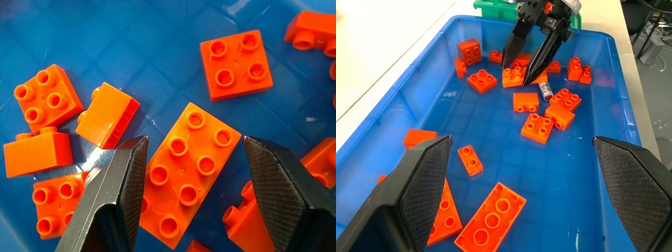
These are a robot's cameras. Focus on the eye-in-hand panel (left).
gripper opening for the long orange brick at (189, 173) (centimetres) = 3.1
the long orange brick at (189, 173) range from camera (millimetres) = 99
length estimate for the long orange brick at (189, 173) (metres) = 0.062
